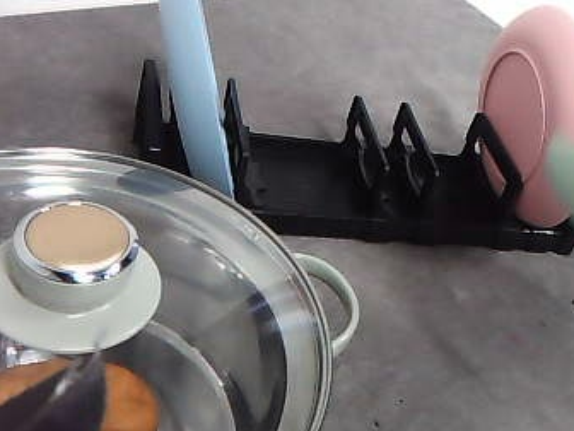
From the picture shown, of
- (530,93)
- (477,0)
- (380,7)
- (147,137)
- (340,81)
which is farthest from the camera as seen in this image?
(477,0)

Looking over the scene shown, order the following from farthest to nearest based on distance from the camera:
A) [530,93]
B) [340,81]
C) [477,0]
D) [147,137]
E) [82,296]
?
1. [477,0]
2. [340,81]
3. [530,93]
4. [147,137]
5. [82,296]

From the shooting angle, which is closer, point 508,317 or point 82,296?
point 82,296

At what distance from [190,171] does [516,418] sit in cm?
29.6

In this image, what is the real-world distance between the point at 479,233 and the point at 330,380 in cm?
35.7

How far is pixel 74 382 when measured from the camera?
4.76 inches

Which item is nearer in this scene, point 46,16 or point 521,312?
point 521,312

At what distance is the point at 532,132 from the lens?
0.635m

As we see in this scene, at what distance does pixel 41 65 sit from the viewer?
0.750 m

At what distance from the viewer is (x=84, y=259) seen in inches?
12.61

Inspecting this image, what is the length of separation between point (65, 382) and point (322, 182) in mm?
589

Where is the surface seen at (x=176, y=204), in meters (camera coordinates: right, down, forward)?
(-0.061, -0.006, 0.451)

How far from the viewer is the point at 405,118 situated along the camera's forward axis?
0.713 m

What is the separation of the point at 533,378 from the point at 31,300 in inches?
15.86

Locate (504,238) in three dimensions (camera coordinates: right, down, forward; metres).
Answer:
(0.199, 0.022, 0.695)

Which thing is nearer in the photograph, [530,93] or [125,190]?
[125,190]

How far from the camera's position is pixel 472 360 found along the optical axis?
0.591 m

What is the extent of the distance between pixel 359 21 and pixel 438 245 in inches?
16.62

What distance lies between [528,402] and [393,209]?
0.659 feet

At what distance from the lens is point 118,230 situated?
0.335 metres

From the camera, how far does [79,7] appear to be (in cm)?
85.3

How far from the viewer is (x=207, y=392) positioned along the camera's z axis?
0.466 meters

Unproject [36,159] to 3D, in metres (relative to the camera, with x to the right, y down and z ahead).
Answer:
(-0.132, -0.030, 0.439)
